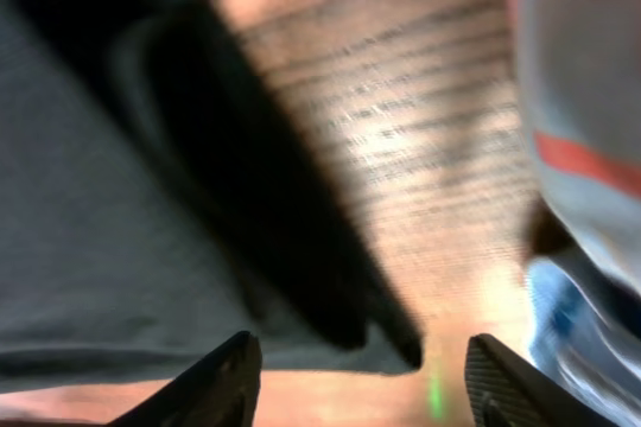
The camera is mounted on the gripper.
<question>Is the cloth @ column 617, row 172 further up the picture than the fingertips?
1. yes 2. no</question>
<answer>1.</answer>
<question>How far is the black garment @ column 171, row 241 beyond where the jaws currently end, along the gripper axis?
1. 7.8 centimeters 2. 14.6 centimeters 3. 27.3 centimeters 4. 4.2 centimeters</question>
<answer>4.</answer>
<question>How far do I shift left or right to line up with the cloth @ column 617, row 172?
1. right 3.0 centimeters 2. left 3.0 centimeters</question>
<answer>1.</answer>
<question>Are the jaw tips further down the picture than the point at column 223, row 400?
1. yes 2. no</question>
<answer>2.</answer>
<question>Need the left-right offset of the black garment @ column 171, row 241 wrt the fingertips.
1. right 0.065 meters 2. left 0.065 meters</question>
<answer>2.</answer>
